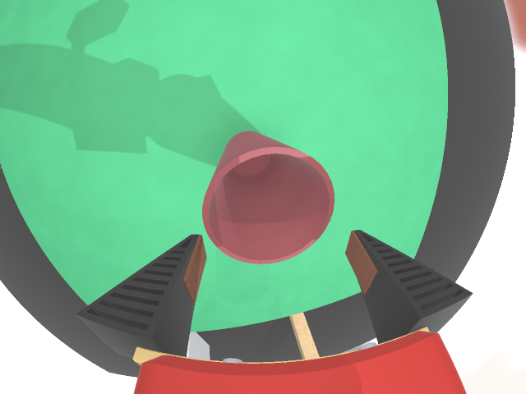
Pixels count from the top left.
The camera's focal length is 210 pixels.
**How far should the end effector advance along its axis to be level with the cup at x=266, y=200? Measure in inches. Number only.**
2.3

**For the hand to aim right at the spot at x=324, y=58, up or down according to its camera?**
up

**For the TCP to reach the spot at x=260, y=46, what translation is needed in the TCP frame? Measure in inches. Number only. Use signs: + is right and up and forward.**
-0.3, 4.9, 4.3

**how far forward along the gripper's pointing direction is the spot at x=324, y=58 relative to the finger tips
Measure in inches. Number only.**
4.6

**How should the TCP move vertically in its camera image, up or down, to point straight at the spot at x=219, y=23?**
up

